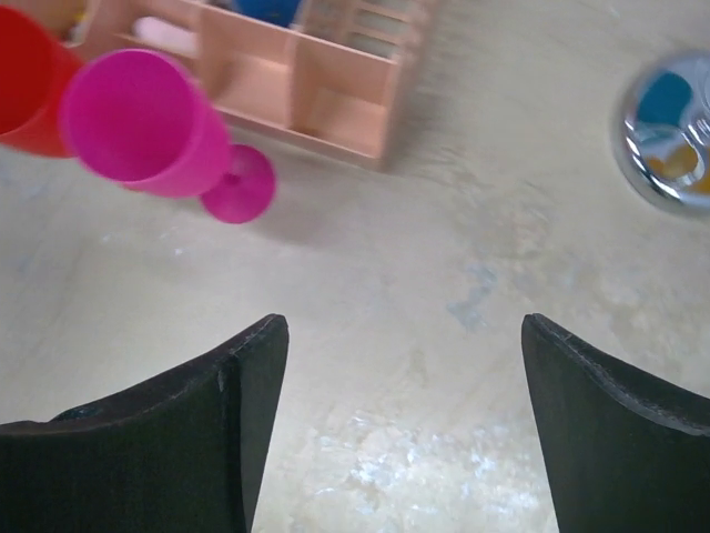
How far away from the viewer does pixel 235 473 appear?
0.107 metres

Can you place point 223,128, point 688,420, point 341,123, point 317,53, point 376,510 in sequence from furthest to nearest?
point 341,123 → point 376,510 → point 317,53 → point 223,128 → point 688,420

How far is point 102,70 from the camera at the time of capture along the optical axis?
1.020ft

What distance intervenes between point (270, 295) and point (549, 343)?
356mm

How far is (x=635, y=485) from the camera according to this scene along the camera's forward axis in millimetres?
71

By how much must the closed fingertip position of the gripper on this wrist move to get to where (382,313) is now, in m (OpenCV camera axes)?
(0.010, 0.025, 0.285)

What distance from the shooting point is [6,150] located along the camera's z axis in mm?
500

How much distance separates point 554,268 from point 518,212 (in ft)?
0.195

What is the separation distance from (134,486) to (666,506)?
7.5 cm

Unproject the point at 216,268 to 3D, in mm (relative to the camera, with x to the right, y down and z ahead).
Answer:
(-125, 2, 459)

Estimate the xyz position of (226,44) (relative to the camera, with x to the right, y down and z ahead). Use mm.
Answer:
(-109, -190, 430)

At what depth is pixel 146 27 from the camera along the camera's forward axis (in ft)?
1.409

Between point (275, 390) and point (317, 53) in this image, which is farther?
point (317, 53)

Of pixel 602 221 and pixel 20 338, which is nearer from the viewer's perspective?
pixel 602 221

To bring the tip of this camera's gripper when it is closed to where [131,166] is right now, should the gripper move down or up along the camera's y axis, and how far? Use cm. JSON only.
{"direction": "up", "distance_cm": 8.3}

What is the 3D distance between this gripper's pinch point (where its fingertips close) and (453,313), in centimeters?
28.6

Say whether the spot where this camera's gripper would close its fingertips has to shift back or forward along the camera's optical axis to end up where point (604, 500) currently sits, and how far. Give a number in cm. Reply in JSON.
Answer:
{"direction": "back", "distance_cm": 6.5}

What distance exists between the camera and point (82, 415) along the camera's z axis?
0.082 metres

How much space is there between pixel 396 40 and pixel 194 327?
324 millimetres

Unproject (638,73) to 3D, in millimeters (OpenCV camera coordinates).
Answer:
(263, -179, 421)

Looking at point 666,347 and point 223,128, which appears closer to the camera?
point 223,128

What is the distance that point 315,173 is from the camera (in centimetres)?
45.5

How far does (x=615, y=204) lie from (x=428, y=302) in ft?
0.627

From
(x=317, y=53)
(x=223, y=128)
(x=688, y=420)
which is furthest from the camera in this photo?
(x=317, y=53)

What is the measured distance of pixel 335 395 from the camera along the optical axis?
433 mm

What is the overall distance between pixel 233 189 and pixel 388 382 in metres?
0.226

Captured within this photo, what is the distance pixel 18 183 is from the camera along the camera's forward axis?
0.495 meters
